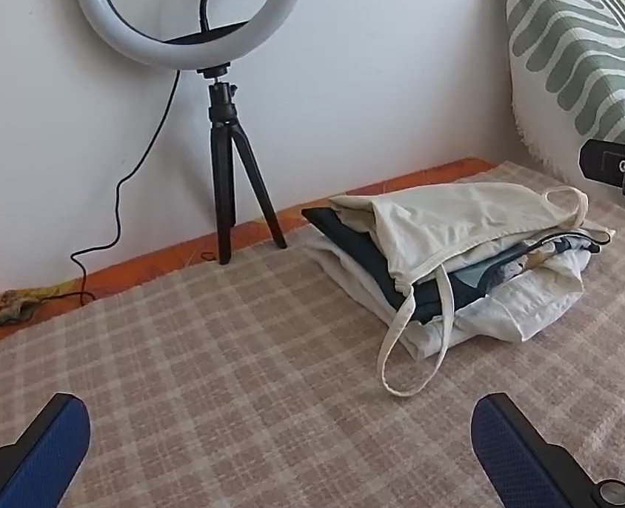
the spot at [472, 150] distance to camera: 828 mm
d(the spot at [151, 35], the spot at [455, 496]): 544 mm
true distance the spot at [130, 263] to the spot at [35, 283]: 133 mm
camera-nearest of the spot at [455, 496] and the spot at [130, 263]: The spot at [455, 496]
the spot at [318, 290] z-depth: 465 mm
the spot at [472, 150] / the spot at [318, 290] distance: 530 mm
